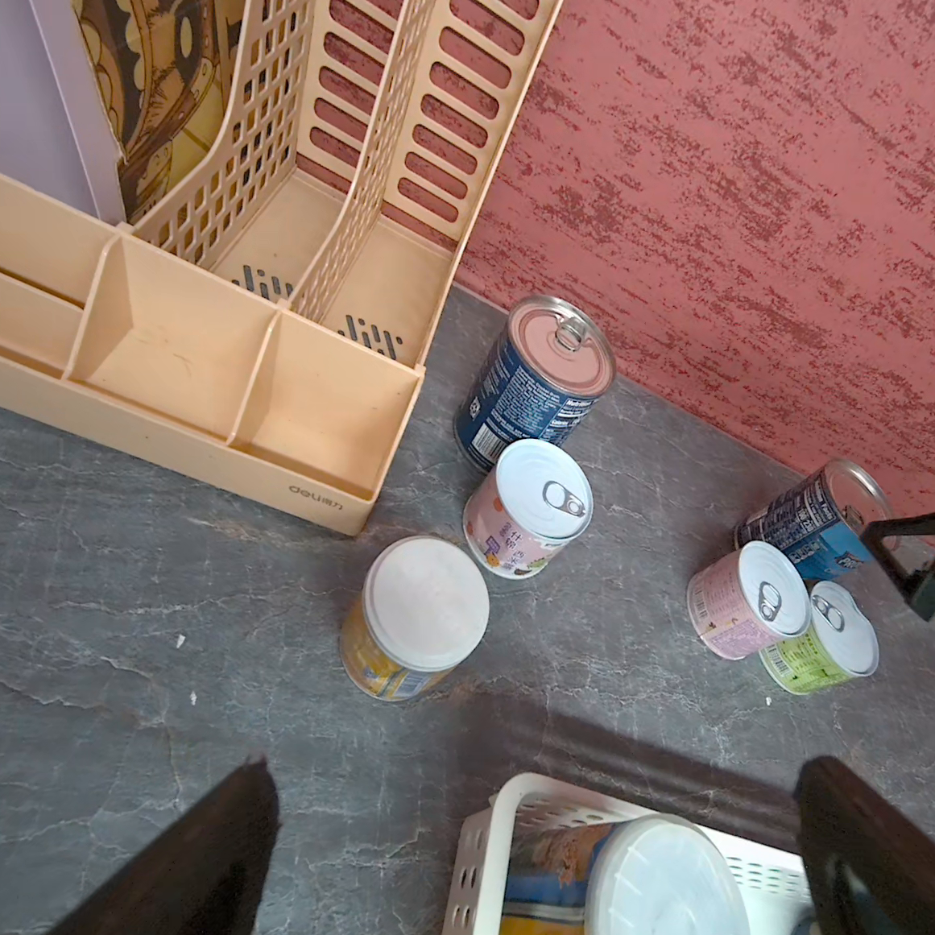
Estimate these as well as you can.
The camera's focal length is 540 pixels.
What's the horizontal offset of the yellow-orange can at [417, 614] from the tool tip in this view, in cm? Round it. 6 centimeters to the left
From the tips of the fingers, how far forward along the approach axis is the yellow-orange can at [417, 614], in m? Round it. roughly 0.15 meters
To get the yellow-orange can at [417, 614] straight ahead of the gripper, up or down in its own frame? down
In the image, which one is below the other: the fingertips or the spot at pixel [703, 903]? the spot at pixel [703, 903]
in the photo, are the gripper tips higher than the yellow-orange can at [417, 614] no
